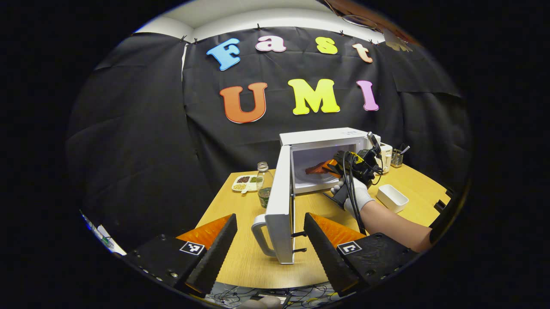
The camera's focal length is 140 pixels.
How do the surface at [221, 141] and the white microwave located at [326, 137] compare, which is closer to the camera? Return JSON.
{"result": "white microwave located at [326, 137]"}
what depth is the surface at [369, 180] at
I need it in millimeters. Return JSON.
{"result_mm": 302}
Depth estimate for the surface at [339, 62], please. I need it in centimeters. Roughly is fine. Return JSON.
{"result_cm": 70}
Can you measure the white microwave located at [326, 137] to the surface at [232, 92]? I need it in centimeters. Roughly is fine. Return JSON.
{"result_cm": 63}
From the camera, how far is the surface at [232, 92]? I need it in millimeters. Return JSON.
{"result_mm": 733}
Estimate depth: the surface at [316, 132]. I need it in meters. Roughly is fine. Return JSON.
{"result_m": 0.61}
